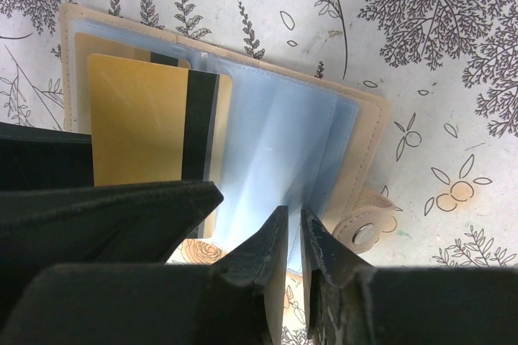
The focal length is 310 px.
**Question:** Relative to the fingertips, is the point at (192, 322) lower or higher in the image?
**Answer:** In the image, the point at (192, 322) appears lower than the fingertips.

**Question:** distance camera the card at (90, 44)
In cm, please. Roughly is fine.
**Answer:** Around 15 cm.

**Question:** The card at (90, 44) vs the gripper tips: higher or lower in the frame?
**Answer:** The card at (90, 44) is higher in the frame.

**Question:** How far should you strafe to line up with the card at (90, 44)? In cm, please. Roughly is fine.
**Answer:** Around 10 cm to the left.

